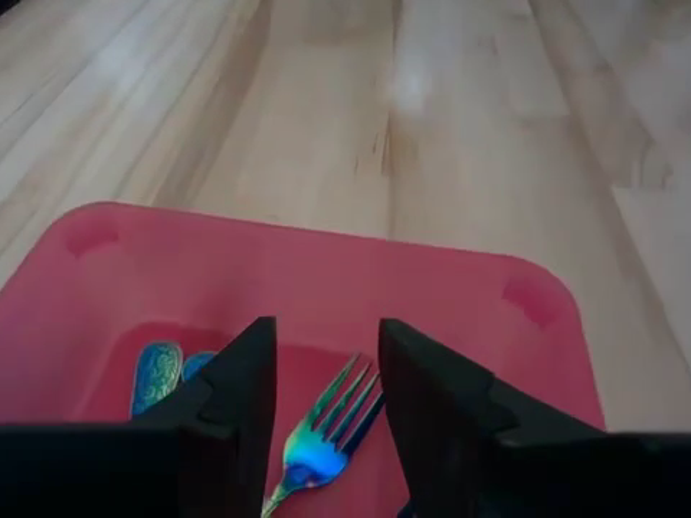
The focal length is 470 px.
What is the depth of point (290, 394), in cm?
20.0
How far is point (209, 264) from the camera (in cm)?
19.3
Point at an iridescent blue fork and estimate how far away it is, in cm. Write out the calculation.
Location: (323, 432)
Endpoints: (296, 426), (346, 465)
Size in pixels = √((346 - 296)² + (465 - 426)²) = 63 px
Real size ≈ 2.4 cm
Depth = focal length · real size / size in pixels = 470 · 2.4 / 63 = 17.9 cm
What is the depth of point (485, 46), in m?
0.42
